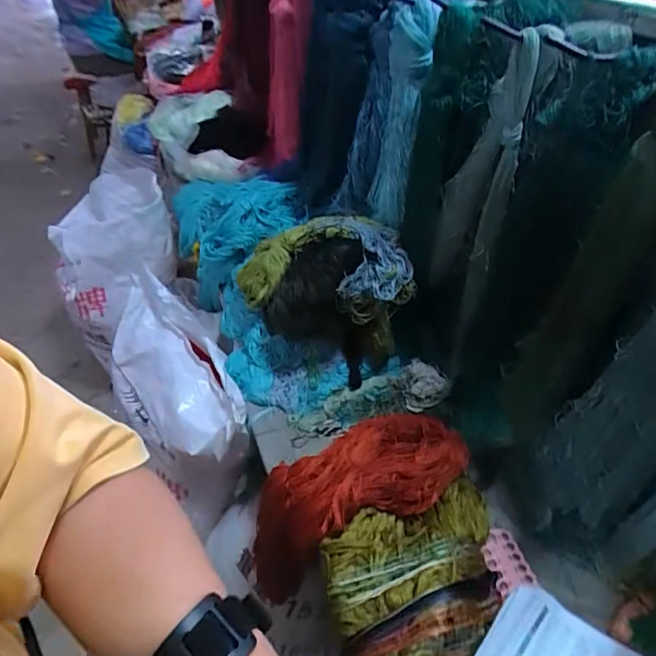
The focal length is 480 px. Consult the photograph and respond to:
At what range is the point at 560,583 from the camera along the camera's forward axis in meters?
0.696

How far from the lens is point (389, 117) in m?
0.721

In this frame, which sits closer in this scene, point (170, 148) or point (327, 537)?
point (327, 537)

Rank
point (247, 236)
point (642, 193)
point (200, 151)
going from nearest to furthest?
1. point (642, 193)
2. point (247, 236)
3. point (200, 151)

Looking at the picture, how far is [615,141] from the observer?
490 mm

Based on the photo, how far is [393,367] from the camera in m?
0.873

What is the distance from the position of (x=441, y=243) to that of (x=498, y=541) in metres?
0.453

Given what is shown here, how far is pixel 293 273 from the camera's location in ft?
2.588

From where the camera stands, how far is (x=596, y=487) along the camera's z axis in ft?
1.933

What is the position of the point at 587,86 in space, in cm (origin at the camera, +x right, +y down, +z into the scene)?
(25.7, -24.0, 46.7)

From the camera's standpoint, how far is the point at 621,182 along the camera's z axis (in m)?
0.461

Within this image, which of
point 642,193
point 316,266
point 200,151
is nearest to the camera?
point 642,193

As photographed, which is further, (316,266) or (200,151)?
(200,151)

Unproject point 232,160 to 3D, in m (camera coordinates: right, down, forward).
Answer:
(-0.249, -0.438, 1.232)

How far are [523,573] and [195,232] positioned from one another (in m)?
0.990

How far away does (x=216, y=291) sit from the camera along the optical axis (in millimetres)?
1066

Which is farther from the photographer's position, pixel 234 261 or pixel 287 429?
pixel 234 261

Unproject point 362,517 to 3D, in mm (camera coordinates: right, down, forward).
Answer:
(49, 265, 670)

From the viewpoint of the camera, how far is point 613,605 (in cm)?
66.2

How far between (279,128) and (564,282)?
75.6 cm

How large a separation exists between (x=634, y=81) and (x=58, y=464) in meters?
0.589

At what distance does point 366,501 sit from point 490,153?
1.628 ft

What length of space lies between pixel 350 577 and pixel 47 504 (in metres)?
0.494
